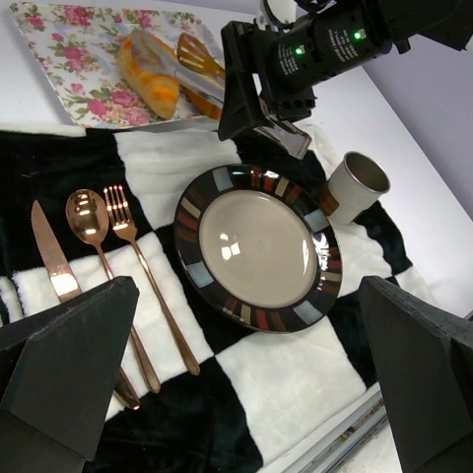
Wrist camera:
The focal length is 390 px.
Prompt: How big is the cup located at [357, 182] along its longest side? A rough figure will do.
Response: Around 10 centimeters

Prompt: Ignore everything else; how wide is the cup located at [357, 182]? A rough figure will do.
Response: Around 7 centimeters

Prompt: How far would I have to move to get from the golden-orange croissant located at [147, 79] to the dark-rimmed plate located at [322, 266] in a straight line? A rough figure will do.
Response: Around 33 centimeters

Prompt: please estimate depth for the dark-rimmed plate located at [322, 266]
A rough figure will do.
Response: Around 49 centimeters

